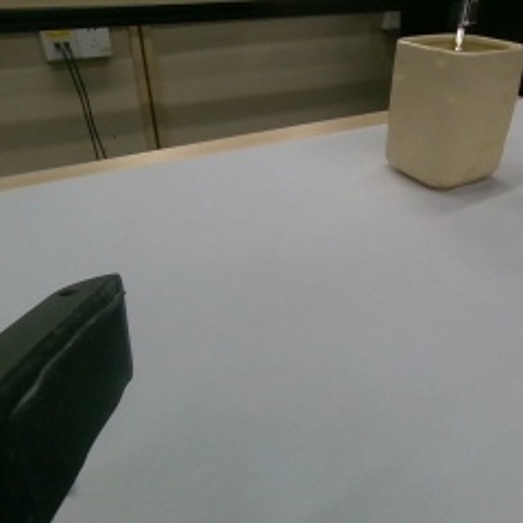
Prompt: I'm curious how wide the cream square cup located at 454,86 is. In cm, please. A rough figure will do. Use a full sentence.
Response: The width across the cream square cup located at 454,86 works out to 10 cm.

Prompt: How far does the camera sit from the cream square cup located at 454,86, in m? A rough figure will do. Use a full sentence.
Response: In camera coordinates, the cream square cup located at 454,86 has a depth of 0.35 m.

